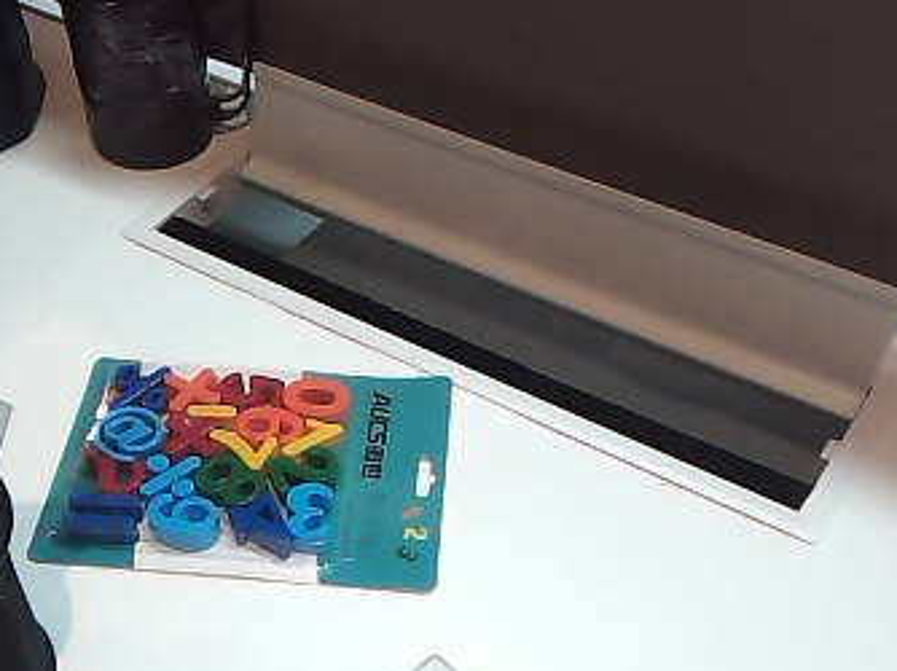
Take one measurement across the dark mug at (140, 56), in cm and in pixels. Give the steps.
Real size ~ 10.4 cm
Endpoints: (76, 71), (254, 30)
Apparent size = sqrt((254 - 76)**2 + (71 - 30)**2) = 183 px
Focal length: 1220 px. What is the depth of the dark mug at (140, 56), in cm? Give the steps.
Distance from the camera = focal length * real size / apparent size = 1220 * 10.4 / 183 = 69.3 cm
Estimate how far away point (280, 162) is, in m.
0.71
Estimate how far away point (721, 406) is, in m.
0.58
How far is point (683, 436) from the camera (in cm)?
57.1
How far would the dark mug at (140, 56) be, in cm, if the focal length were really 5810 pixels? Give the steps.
Distance from the camera = focal length * real size / apparent size = 5810 * 10.4 / 183 = 330.2 cm
